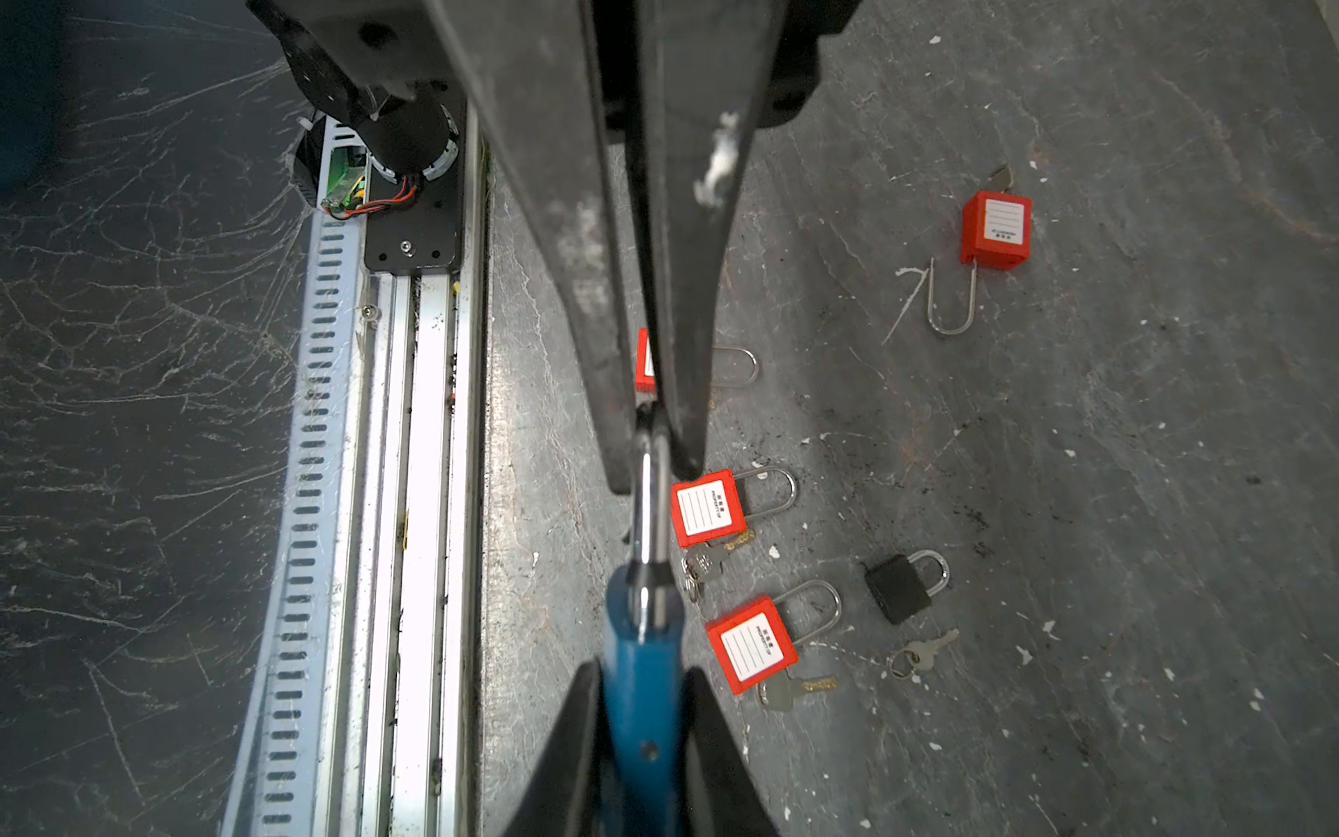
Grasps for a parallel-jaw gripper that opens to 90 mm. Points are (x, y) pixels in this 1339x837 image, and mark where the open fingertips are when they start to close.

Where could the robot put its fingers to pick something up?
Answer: [[702, 665], [792, 614]]

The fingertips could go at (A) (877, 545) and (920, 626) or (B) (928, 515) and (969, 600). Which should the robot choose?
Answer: A

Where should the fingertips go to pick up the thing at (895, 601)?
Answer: [[886, 538], [930, 622]]

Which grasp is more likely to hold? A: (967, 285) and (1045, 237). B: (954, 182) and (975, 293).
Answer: B

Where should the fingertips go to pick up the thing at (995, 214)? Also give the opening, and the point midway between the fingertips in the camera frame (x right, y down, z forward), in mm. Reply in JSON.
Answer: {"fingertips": [[957, 193], [1022, 281]], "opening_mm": 79, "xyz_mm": [264, -129, 356]}

